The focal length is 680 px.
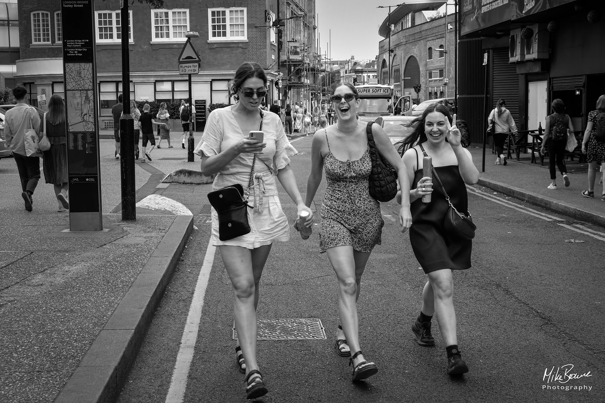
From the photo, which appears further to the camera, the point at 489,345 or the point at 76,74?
the point at 76,74

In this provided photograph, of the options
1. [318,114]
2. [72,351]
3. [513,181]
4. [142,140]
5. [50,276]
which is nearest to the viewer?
[72,351]

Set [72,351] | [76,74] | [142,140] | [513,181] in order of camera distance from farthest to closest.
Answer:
[142,140] > [513,181] > [76,74] > [72,351]

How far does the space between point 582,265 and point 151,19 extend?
40.6 meters

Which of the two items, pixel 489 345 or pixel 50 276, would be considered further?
pixel 50 276

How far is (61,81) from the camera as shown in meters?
45.2

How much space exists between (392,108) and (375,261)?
107 ft

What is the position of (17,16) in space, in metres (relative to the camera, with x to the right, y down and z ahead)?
(-20.70, -13.51, 49.12)

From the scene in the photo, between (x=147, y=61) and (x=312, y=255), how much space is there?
127 ft

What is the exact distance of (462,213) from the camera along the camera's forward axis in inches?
187

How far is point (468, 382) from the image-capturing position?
14.0 feet

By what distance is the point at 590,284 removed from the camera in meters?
6.82

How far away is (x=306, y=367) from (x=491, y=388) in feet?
3.91

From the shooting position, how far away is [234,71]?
43.3m

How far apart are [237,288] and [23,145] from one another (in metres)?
7.99

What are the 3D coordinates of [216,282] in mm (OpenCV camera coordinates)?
(-877, 825, 6879)

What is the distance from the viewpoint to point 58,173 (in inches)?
416

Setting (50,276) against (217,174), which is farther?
(50,276)

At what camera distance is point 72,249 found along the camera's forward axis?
7.66 m

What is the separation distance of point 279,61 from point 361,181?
152 ft

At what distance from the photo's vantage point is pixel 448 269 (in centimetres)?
456

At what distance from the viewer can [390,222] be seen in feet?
35.3

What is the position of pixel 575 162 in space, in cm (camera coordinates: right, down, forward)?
(771, -111, 1909)
